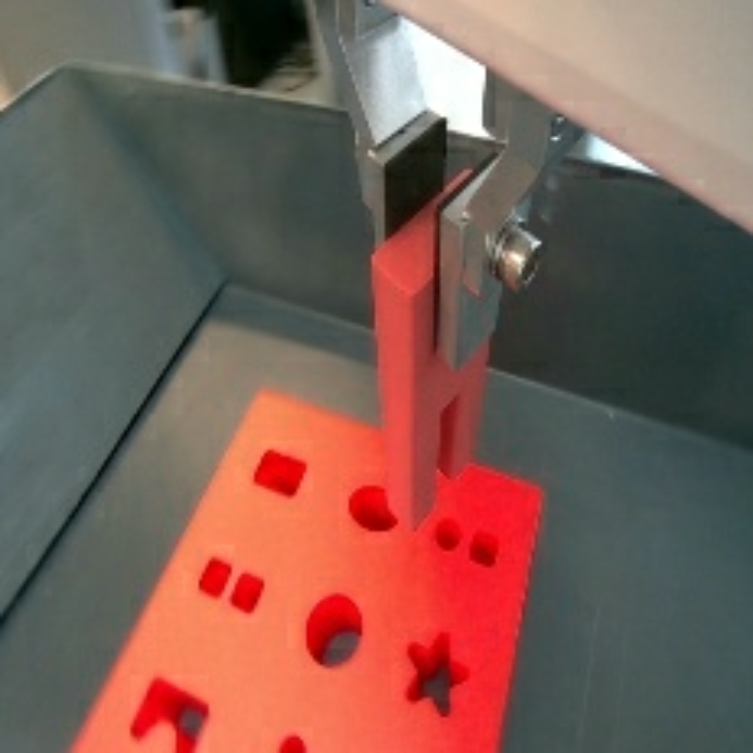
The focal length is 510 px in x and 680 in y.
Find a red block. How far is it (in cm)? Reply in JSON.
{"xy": [301, 656], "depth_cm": 30.9}
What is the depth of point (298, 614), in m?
0.322
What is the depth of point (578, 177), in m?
0.371
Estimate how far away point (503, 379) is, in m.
0.467
